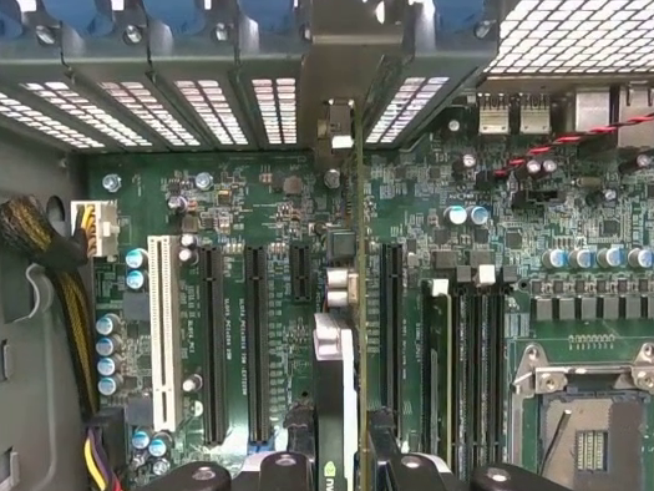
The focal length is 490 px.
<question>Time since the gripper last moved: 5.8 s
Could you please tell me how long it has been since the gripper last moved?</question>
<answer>It has been 5.8 seconds since the gripper last moved.</answer>
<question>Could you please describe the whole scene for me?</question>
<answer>The photo looks down into an open computer case with a green circuit board full of slots, capacitors and small chips. Metal brackets and perforated panels run along the top, and bundled cables come in at the left. Dark gripper fingers reach in from the bottom edge around a card standing upright near the middle.</answer>
<question>the point at column 54, row 29 further from lens than the green motherboard near column 561, row 214
Write 1 for yes and 0 for no.</question>
<answer>0</answer>
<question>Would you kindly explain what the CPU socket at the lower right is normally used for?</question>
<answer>It is normally used to hold a processor and connect it to the motherboard.</answer>
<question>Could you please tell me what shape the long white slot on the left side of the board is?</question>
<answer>It is a long, narrow rectangle.</answer>
